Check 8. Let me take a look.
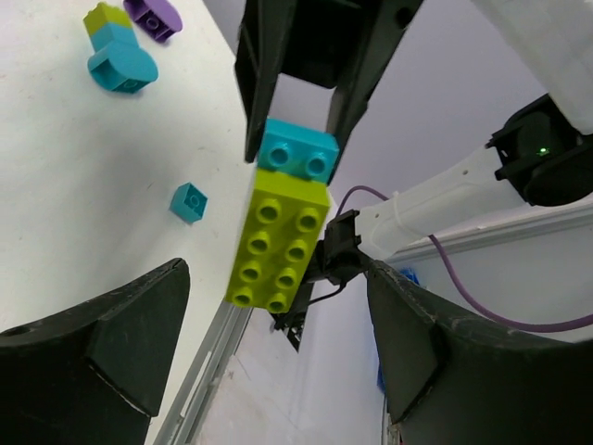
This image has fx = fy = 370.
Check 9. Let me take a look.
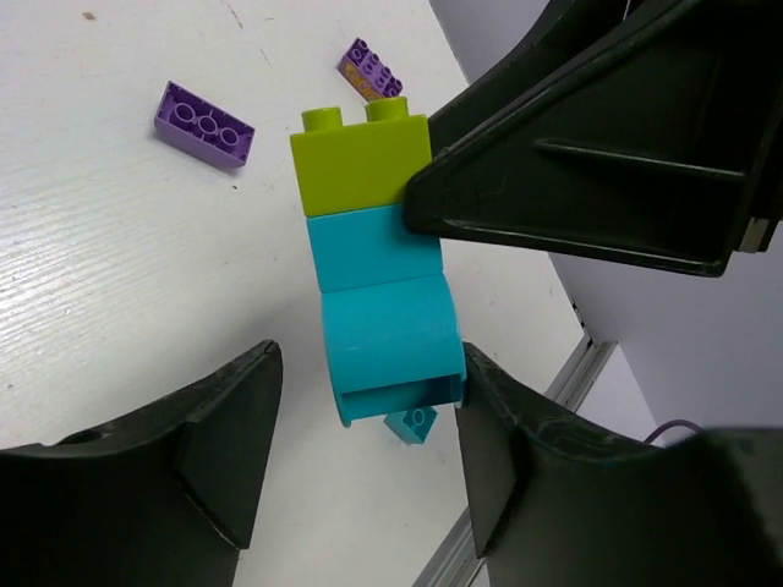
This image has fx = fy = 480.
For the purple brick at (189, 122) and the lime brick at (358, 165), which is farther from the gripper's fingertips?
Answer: purple brick
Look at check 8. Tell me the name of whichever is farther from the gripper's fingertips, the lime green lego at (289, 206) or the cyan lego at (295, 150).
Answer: cyan lego
